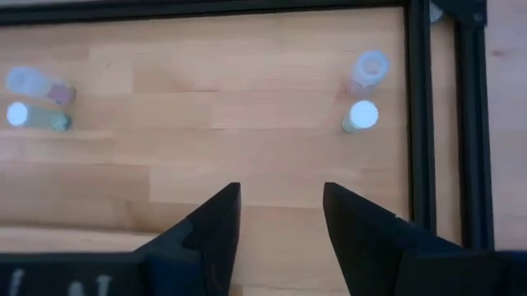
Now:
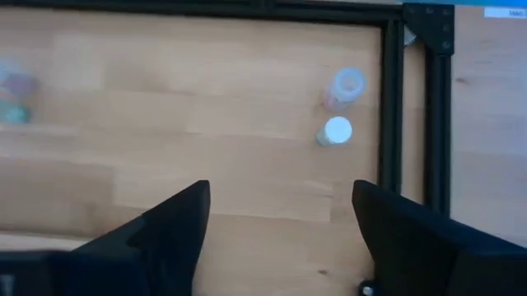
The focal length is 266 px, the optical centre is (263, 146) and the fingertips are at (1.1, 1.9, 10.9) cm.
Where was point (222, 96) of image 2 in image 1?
[244, 91]
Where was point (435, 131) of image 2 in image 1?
[469, 109]
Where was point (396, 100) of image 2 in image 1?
[424, 80]
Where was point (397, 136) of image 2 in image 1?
[427, 117]
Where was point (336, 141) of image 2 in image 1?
[362, 126]
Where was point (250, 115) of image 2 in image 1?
[273, 107]
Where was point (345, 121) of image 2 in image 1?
[371, 106]
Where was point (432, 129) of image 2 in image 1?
[466, 107]
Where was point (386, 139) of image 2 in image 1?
[415, 120]
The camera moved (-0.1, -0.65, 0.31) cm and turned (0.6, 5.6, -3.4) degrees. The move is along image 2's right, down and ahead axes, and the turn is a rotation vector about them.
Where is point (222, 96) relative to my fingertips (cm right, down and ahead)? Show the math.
In image 1: (244, 91)
Lens distortion: small
With the camera's turn undone = (244, 91) rotated by (-0.6, -5.6, 3.4) degrees = (221, 91)
Parallax in y = 91 - 96 = -5 px, too small to triangulate
Depth by eye ≈ 32.9 cm
Right of the camera = (x - centre x) × depth / focal length = (222 - 263) × 32.9 / 266 = -5.1 cm
Down from the camera = (y - centre y) × depth / focal length = (96 - 146) × 32.9 / 266 = -6.2 cm
From the fingertips = (right, down, depth) - fingertips = (-5.1, -6.2, 32.9) - (1.1, 1.9, 10.9) = (-6.2, -8.1, 22.0) cm
If I closed now, would that point be between the fingertips? no
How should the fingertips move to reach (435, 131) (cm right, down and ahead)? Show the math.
In image 1: (469, 109)
Lens distortion: small
With the camera's turn undone = (469, 109) rotated by (-0.6, -5.6, 3.4) degrees = (432, 125)
Parallax in y = 125 - 131 = -6 px, too small to triangulate
Depth by eye ≈ 29.9 cm
Right of the camera ≈ 19.5 cm
Down from the camera ≈ -1.7 cm
From the fingertips = (right, down, depth) - fingertips = (19.5, -1.7, 29.9) - (1.1, 1.9, 10.9) = (18.4, -3.6, 19.0) cm
If I closed now, would that point be between the fingertips? no
